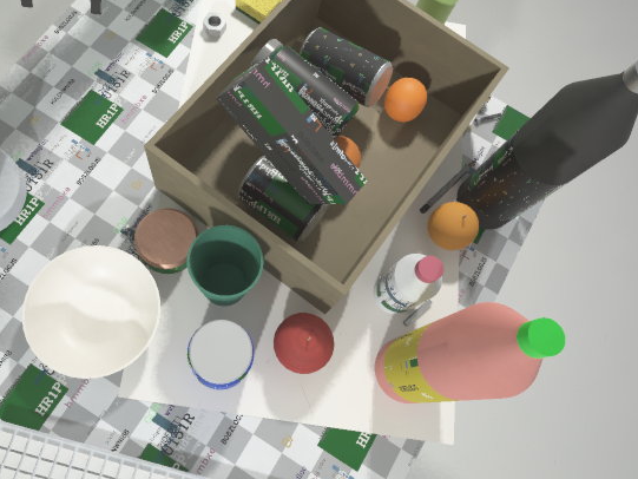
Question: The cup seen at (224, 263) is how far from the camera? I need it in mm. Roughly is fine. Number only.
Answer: 702

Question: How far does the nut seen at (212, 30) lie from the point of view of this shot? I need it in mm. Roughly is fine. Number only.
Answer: 807

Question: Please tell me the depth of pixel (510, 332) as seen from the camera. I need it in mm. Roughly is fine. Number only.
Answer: 441

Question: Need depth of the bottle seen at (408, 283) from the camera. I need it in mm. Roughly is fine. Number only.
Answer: 636

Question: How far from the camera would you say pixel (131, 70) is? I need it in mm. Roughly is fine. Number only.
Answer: 778

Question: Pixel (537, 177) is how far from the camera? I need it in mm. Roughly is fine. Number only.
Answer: 648

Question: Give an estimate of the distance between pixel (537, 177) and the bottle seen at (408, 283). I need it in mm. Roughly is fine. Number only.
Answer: 195

